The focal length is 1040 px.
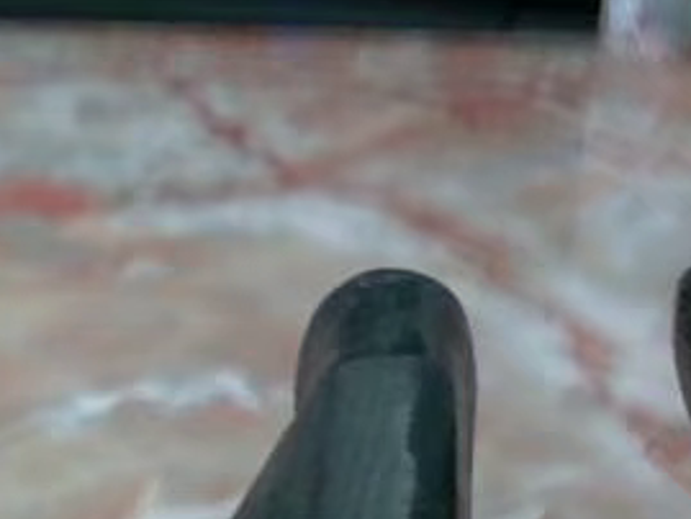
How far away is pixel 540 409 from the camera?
32.3 cm

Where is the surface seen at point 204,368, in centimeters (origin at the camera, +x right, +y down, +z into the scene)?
(-4.6, 3.7, 34.8)

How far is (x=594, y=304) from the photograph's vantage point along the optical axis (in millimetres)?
393

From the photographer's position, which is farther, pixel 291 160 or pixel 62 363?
pixel 291 160

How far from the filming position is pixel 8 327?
1.228ft

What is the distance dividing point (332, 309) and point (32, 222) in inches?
15.24

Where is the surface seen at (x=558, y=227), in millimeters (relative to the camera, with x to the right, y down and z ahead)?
(98, -14, 469)

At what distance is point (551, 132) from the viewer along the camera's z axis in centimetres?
60.9

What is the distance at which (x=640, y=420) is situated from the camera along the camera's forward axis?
318 mm

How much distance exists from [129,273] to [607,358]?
188mm

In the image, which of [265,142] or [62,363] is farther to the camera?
[265,142]

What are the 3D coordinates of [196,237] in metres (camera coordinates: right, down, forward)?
(-0.062, -0.008, 0.449)

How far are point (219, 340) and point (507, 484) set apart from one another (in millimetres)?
123

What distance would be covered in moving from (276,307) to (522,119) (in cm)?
30.0

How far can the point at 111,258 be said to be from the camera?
42.9cm

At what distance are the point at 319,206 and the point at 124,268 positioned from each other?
104 millimetres

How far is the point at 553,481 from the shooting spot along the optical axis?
28.9 centimetres

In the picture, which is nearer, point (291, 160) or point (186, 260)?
point (186, 260)

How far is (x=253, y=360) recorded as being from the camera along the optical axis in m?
0.35

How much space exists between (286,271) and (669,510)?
0.19 m

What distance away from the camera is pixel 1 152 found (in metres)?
0.55
